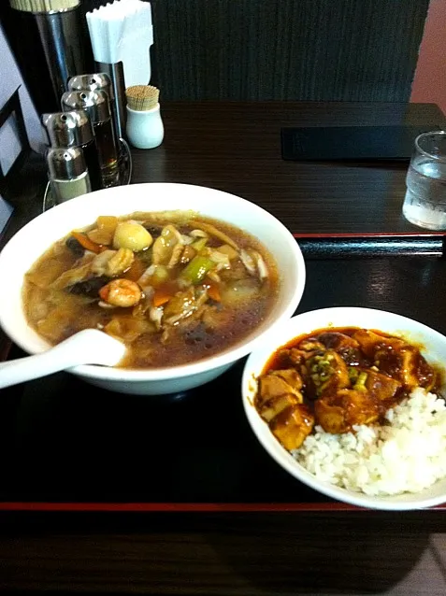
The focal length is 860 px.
Prompt: Say the depth of the shrimp seen at (122, 293). Tell me briefly.
Response: It's about 656 mm away.

Prompt: How far does the camera sit from the brown broth? Tell me briefly.
Response: Around 654 mm.

Prompt: Check if the mapo tofu is closer to camera than the metal shaker cap seen at (68, 128). Return a boolean.
Response: True

Prompt: Depth check: is the point at (237, 27) in front of the toothpick holder from the camera's point of view? Return a boolean.
Response: False

Prompt: Relative to the camera, is the point at (376, 238) farther off than the point at (148, 425)? Return a boolean.
Response: True

Prompt: What distance separates the point at (53, 262) from the camera? Tell me briefly.
Response: Maybe 707 mm.

Prompt: How far would I have to move to get from the toothpick holder seen at (145, 127) to the metal shaker cap seen at (68, 128) in a straight line? Tell me briefly.
Response: Around 185 mm, point to point.

Prompt: How far apart are the shrimp seen at (122, 293) and the mapo tofu seen at (338, 382) in real space, point to point? Tell me briefly.
Response: The distance is about 177 mm.

